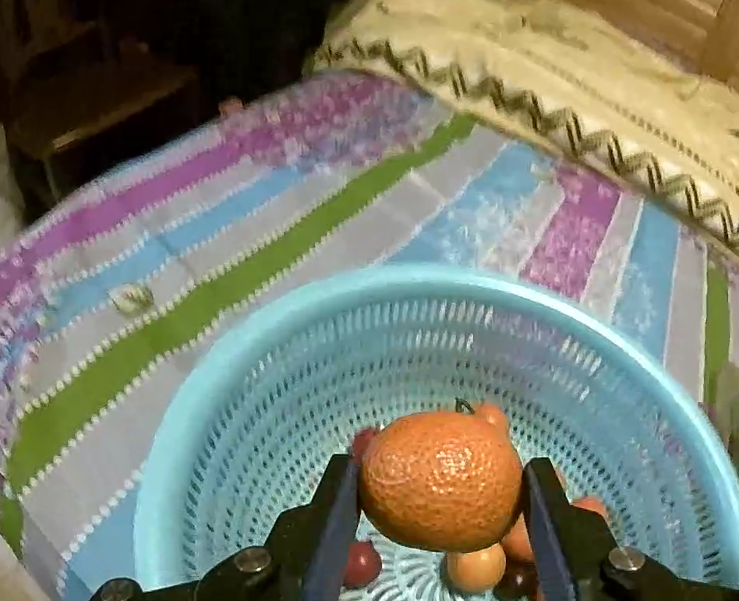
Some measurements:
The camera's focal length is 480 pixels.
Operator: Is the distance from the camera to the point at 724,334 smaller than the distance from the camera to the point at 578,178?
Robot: Yes
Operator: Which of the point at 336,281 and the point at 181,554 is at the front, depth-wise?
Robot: The point at 181,554
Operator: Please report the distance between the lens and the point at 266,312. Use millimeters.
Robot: 273 millimetres
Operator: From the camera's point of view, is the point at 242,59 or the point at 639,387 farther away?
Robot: The point at 242,59
